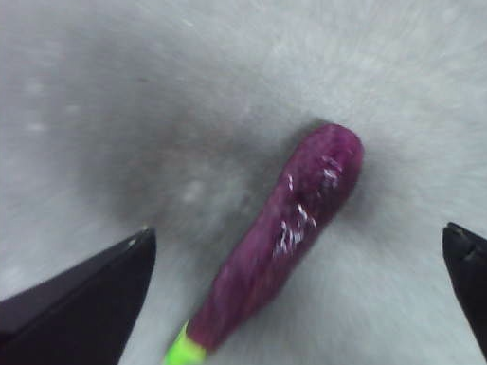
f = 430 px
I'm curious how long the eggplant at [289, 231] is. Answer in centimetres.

It's 16.2 cm long.

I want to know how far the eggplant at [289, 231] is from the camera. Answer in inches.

That's 9.5 in.

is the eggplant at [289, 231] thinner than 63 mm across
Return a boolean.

true

